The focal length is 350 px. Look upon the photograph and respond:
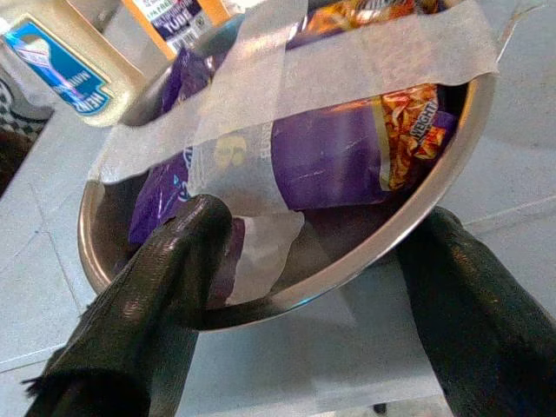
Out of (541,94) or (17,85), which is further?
(17,85)

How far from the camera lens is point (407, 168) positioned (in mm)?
88

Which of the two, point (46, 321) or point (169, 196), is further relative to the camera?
point (46, 321)

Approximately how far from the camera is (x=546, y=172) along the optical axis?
0.099 metres

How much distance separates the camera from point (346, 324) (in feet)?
0.330

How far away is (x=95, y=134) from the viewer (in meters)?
0.284

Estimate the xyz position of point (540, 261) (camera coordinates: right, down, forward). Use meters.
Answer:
(0.064, 0.014, 0.086)

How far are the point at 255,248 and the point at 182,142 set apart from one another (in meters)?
0.047

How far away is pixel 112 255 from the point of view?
0.142 meters

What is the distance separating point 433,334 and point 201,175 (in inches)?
3.14

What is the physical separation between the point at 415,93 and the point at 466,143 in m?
0.018

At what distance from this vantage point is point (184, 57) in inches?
6.35

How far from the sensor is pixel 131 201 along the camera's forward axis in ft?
0.507

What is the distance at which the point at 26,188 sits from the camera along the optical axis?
0.291 metres

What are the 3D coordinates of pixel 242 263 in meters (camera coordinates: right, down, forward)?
(-0.011, 0.019, 0.113)

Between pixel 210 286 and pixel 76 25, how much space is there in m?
0.217

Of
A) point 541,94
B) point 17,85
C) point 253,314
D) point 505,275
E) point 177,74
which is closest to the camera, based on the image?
point 505,275

